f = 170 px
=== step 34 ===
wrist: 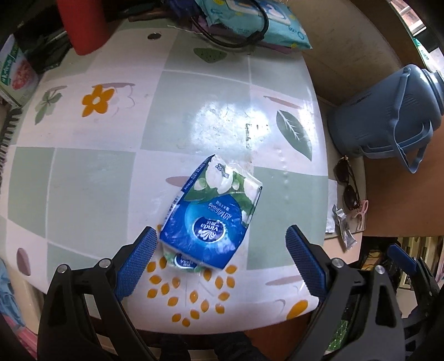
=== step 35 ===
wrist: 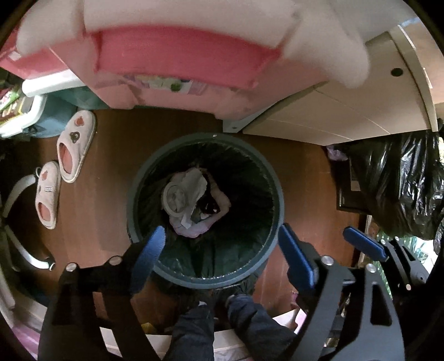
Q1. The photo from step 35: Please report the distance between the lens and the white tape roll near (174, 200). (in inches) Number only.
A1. 18.2

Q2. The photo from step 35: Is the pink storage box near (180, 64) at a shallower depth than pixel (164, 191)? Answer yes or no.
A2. Yes.

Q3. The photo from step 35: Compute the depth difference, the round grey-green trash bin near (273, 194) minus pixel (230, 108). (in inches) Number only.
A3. 3.8

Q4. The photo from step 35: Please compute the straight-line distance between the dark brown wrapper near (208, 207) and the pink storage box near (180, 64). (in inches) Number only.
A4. 17.1

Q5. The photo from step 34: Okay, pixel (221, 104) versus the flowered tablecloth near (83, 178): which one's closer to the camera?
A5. flowered tablecloth near (83, 178)

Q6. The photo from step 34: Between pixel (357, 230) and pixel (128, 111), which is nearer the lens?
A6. pixel (128, 111)

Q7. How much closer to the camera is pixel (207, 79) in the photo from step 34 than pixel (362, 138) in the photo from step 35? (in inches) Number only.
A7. 11.0

